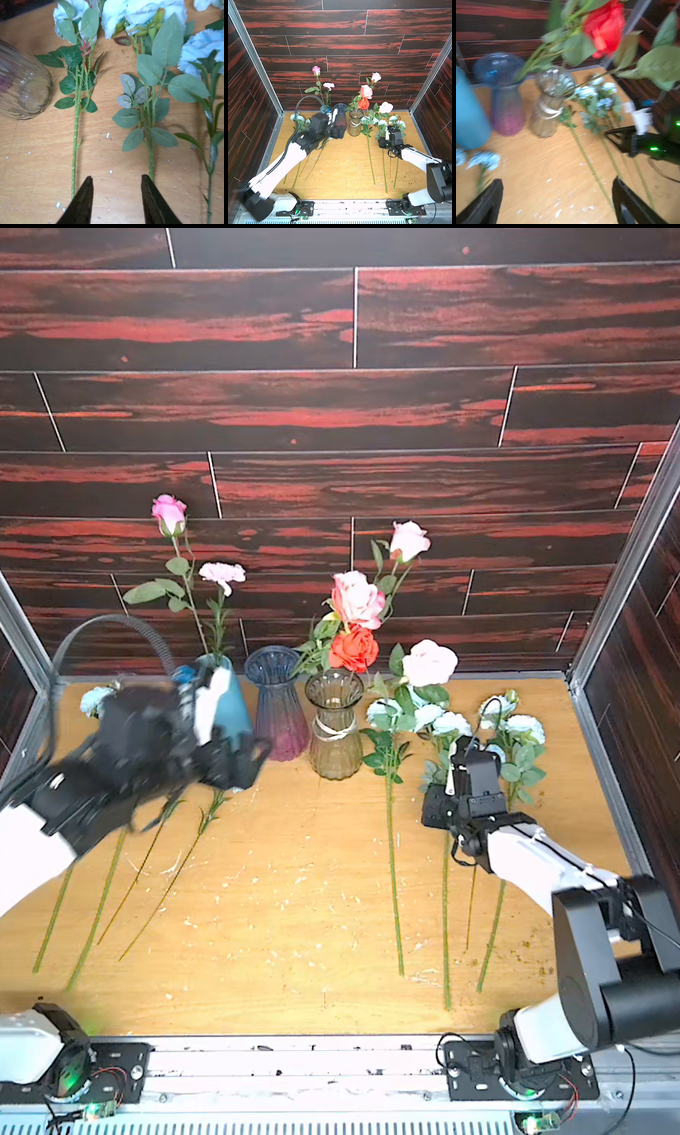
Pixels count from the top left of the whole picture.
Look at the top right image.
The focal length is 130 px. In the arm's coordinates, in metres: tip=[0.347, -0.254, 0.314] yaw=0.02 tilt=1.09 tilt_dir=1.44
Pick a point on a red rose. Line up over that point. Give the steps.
Red rose: at (605, 26)
Spot straight below the gripper: (523, 199)
Gap right in the image: about 0.055 m
Gap up in the image: about 0.168 m
Image right, in the arm's axes = (cos(yaw), sin(yaw)) = (cos(0.02), sin(0.02)) = (1.000, 0.020)
Image up, in the arm's axes = (-sin(yaw), cos(yaw)) = (-0.020, 1.000)
Move = gap right * image right + gap up * image up = 0.055 * (1.000, 0.020) + 0.168 * (-0.020, 1.000) = (0.052, 0.169) m
Target = tip + move = (0.347, -0.254) + (0.052, 0.169) = (0.399, -0.085) m
Length of the move = sqrt(0.052^2 + 0.169^2) = 0.177 m
Lined up before moving (within 0.02 m)? 0.177 >= 0.02, so no
